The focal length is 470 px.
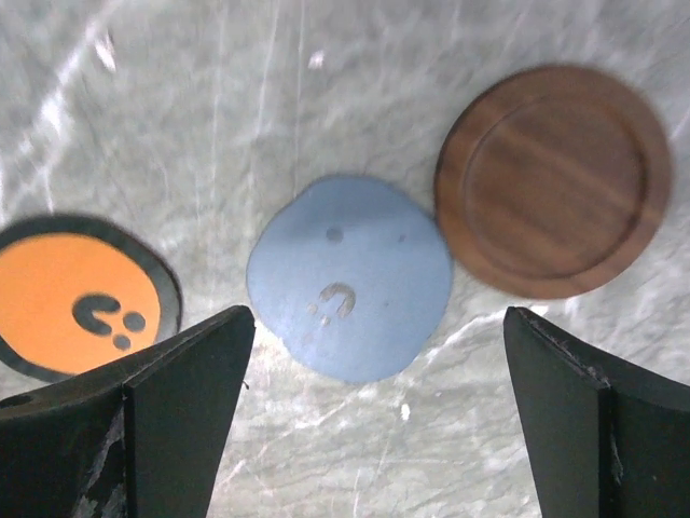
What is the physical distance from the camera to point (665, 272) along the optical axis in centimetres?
18.0

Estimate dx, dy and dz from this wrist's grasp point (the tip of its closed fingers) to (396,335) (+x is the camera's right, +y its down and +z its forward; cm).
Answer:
(1.2, 1.5, 5.1)

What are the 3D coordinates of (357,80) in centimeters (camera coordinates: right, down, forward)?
(0.5, -6.5, 17.1)

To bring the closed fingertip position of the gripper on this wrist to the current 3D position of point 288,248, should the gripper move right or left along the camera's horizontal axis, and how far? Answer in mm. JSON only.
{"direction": "left", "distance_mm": 33}

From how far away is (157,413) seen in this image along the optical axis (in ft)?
0.315

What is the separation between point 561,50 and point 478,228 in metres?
0.071

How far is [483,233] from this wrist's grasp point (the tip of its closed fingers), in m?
0.061

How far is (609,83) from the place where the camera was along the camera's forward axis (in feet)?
0.523

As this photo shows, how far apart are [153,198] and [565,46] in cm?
16.6

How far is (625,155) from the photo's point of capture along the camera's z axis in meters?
0.164

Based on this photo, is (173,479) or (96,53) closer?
(173,479)

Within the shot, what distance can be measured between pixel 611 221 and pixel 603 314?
1.67 inches

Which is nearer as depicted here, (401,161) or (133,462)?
(133,462)

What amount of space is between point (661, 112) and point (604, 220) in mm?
44

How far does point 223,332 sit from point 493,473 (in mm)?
162

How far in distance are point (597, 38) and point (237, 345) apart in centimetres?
16.0

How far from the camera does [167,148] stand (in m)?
0.187

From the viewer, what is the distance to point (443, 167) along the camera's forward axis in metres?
0.173

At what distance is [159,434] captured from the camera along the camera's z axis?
97mm

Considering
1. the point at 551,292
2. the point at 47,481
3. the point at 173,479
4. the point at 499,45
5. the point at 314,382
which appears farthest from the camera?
the point at 314,382

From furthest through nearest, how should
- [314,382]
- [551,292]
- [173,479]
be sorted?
[314,382]
[551,292]
[173,479]

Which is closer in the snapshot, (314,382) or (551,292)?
(551,292)

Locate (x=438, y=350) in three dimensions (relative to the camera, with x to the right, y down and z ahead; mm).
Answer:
(41, 40, 203)

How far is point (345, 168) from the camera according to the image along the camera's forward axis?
0.182m

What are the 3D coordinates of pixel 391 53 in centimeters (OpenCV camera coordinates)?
(1.7, -7.4, 16.7)

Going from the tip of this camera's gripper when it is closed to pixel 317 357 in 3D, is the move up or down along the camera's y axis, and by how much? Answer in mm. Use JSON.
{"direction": "down", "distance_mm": 25}

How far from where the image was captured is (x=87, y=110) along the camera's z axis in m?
0.186
